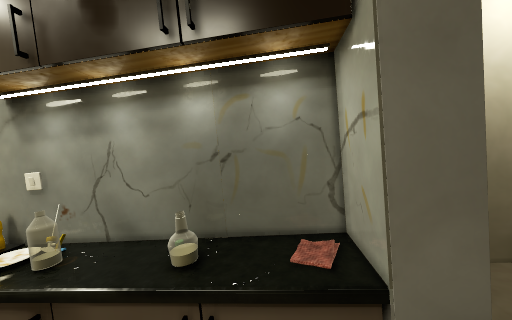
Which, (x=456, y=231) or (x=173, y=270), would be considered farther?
(x=173, y=270)

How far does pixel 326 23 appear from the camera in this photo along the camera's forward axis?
61.4 cm

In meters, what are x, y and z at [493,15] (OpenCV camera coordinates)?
(2.098, -1.276, 1.820)

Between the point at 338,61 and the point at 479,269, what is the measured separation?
0.718 m

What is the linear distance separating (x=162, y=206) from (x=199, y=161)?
10.82 inches

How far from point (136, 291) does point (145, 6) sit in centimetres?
87.1

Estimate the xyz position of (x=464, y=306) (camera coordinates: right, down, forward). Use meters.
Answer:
(0.502, 0.353, 0.496)

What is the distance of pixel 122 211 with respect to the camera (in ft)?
3.174

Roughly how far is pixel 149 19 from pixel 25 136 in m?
0.924

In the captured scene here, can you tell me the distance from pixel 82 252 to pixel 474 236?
53.03 inches

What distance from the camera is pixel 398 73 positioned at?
48.1cm

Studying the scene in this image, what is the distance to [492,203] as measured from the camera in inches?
75.47

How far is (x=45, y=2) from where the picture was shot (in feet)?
2.264

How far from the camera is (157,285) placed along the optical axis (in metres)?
0.615

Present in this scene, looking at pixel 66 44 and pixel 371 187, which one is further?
pixel 66 44

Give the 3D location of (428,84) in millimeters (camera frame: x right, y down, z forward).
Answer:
(397, -174, 475)

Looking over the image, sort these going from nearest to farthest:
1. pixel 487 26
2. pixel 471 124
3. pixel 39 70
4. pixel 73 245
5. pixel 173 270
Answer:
1. pixel 471 124
2. pixel 173 270
3. pixel 39 70
4. pixel 73 245
5. pixel 487 26

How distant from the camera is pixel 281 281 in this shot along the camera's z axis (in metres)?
0.581

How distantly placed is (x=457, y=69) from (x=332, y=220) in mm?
614

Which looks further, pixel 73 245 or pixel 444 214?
pixel 73 245

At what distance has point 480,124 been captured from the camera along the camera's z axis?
0.467 meters

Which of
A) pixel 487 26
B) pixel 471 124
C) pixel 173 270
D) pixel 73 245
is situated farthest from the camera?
pixel 487 26

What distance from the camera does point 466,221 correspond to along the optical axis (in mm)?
483
